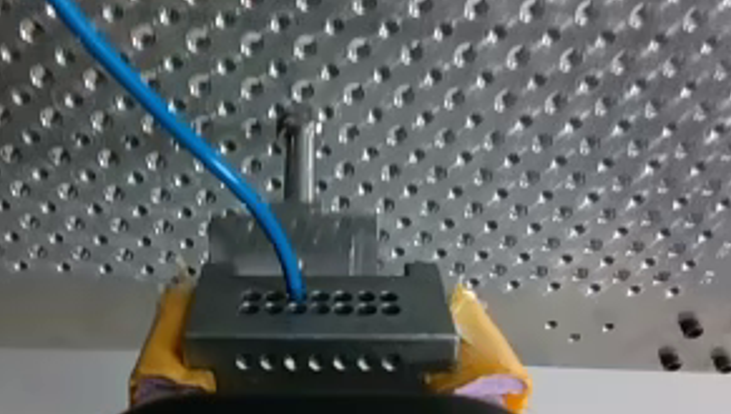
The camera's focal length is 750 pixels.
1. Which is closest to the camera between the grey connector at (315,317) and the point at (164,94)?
grey connector at (315,317)
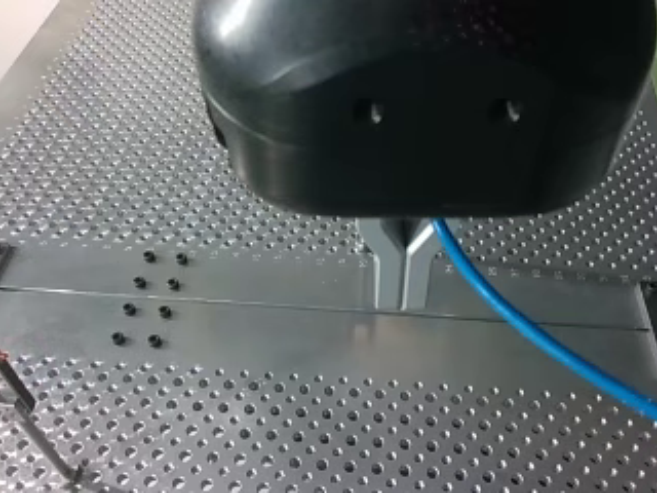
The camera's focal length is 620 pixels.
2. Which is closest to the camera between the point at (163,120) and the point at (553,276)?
point at (553,276)
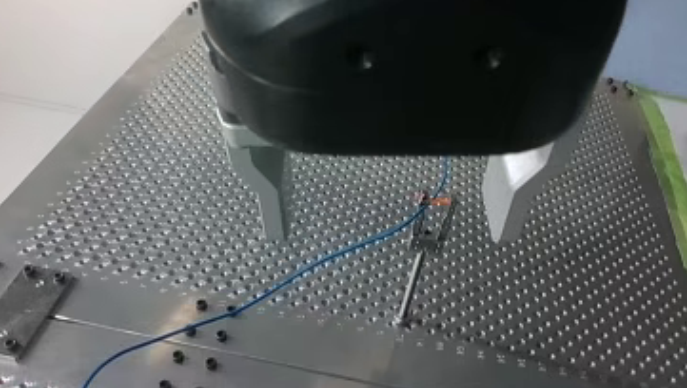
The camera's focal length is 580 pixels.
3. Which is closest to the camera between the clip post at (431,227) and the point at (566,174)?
clip post at (431,227)
